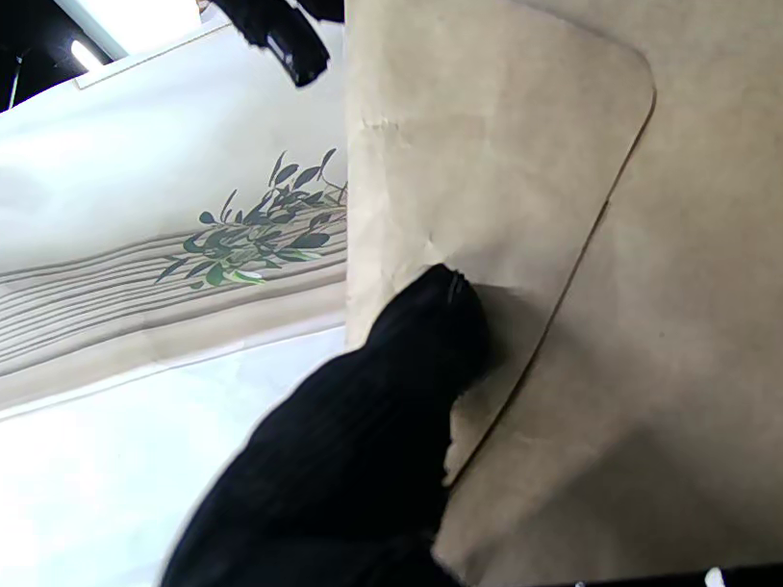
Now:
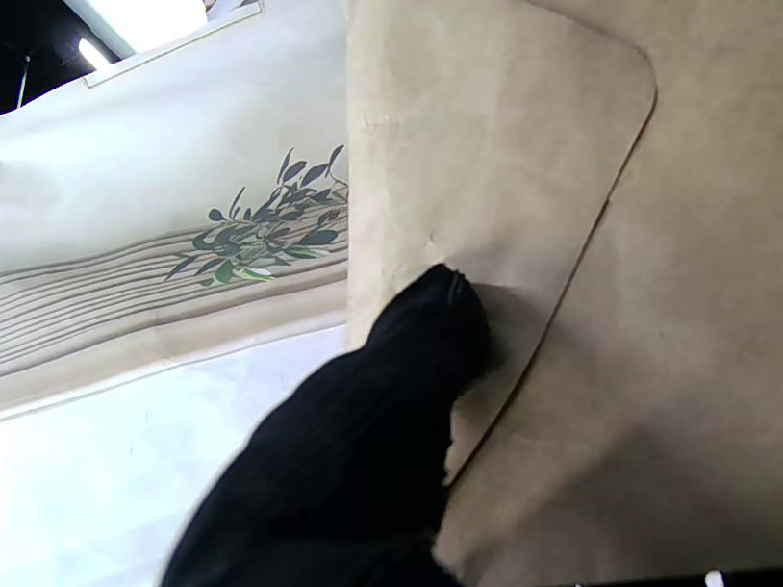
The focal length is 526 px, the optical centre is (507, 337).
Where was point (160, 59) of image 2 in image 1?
[152, 61]
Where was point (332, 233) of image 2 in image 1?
[324, 236]
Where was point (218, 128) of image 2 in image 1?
[210, 130]
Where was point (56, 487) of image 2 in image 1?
[42, 491]
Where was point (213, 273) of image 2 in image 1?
[203, 276]
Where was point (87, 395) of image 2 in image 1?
[75, 399]
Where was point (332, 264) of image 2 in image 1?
[324, 267]
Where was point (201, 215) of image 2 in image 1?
[192, 217]
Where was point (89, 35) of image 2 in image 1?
[82, 36]
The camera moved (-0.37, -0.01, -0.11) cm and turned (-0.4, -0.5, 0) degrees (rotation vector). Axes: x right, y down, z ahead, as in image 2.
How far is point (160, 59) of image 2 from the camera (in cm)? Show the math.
Match in image 1: (152, 61)
Lens distortion: small
Corrected for the turn = (152, 61) rotated by (0.4, 0.5, 0) degrees = (157, 58)
Disparity in x = 157 - 160 = -3 px, too small to triangulate
Depth ≈ 104.8 cm
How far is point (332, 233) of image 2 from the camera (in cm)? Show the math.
Match in image 1: (324, 236)
Lens distortion: small
Corrected for the turn = (324, 236) rotated by (0.4, 0.5, 0) degrees = (329, 232)
Disparity in x = 329 - 332 = -3 px, too small to triangulate
Depth ≈ 76.4 cm
